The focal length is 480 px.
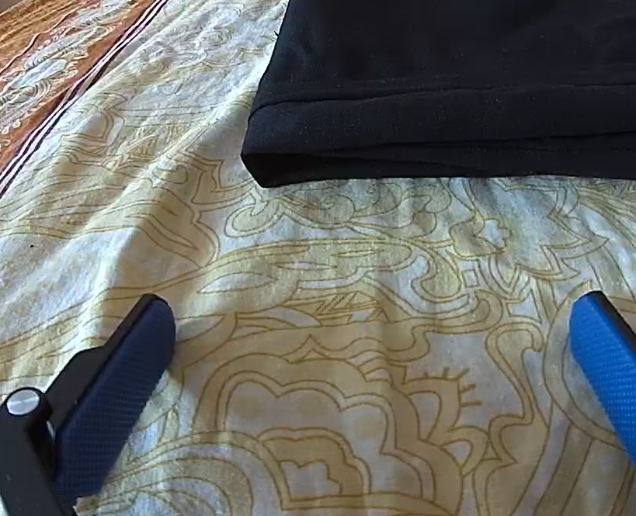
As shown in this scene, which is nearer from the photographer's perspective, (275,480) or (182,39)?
(275,480)

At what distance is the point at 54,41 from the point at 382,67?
0.870 feet

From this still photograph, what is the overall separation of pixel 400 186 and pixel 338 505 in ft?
0.324

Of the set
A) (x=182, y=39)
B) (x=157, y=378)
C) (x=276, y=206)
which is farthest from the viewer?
(x=182, y=39)

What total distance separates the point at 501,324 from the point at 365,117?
7.3cm

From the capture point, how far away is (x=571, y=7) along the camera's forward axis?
195mm

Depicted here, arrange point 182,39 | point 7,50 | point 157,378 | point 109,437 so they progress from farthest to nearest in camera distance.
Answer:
point 7,50 → point 182,39 → point 157,378 → point 109,437

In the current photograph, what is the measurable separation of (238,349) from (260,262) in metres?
0.028

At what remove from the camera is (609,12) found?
18.6cm

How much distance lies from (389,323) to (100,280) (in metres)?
0.080

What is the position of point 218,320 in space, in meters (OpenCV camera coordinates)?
(-0.025, 0.016, 0.120)

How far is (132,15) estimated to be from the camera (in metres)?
0.301

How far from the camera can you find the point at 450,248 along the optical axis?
0.428ft

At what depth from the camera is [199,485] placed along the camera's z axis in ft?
0.299

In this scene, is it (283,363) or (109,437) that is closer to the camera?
(109,437)

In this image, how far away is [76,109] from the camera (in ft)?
0.662

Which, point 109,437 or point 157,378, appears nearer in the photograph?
point 109,437

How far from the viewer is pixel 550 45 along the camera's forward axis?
0.173m

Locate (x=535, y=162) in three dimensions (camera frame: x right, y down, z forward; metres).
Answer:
(0.070, -0.029, 0.141)

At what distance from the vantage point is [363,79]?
0.160 meters

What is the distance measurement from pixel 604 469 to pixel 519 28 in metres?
0.188

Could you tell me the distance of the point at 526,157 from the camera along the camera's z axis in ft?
0.461

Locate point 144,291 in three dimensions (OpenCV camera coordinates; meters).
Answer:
(-0.048, 0.011, 0.127)
